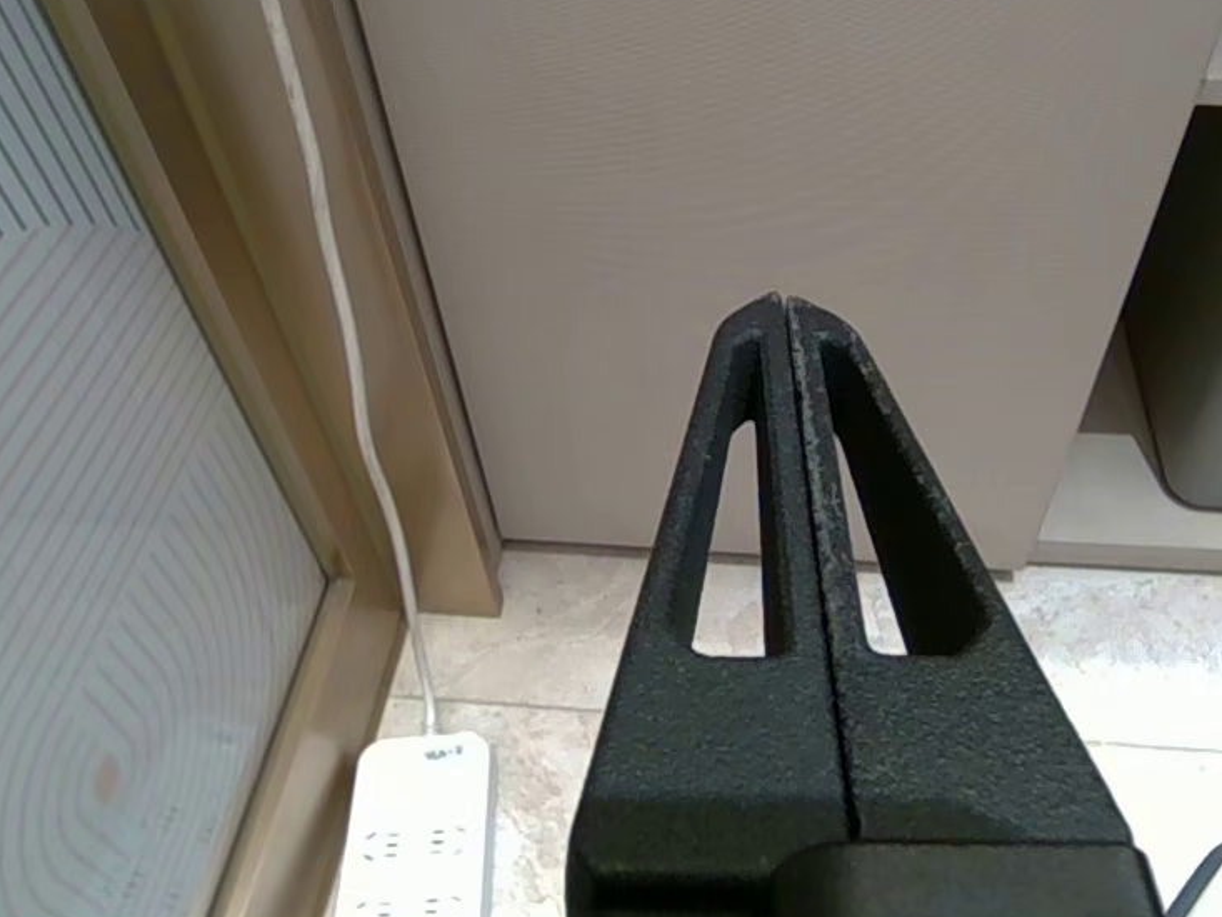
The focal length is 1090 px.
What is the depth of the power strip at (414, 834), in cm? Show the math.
Actual size ≈ 9.3 cm
Edge pixels: (349, 832), (491, 838)
Size in the image = √((491 − 349)² + (838 − 832)²) = 142 px
Depth = focal length × actual size ÷ size in the image = 1090 × 9.3 ÷ 142 = 71.4 cm
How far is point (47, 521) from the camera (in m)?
0.452
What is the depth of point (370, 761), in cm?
74.2
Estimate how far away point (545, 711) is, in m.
0.797
